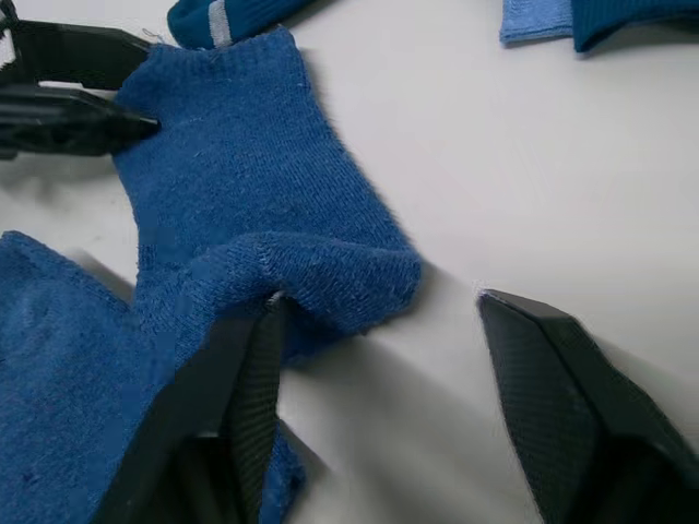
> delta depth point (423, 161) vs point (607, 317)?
3.5 cm
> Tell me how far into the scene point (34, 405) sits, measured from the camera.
12.7 cm
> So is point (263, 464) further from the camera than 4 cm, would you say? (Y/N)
Y
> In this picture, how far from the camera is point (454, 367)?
9.9 cm
